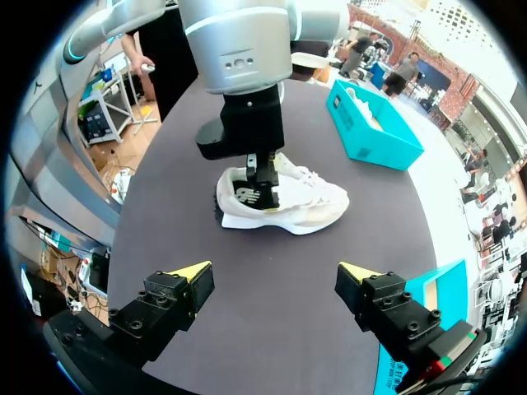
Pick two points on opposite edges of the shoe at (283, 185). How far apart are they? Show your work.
Real size ≈ 13.0 cm
Edge pixels: (279, 226), (286, 158)
Size in pixels = √((286 - 279)² + (226 - 158)²) = 68 px
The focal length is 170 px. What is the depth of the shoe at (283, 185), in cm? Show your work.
Distance from the camera = focal length · real size / size in pixels = 170 · 13.0 / 68 = 32.5 cm
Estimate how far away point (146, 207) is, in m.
0.33
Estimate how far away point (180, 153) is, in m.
0.42
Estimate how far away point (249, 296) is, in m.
0.29
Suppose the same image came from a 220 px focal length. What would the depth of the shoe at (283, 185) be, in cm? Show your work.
Distance from the camera = focal length · real size / size in pixels = 220 · 13.0 / 68 = 42.1 cm
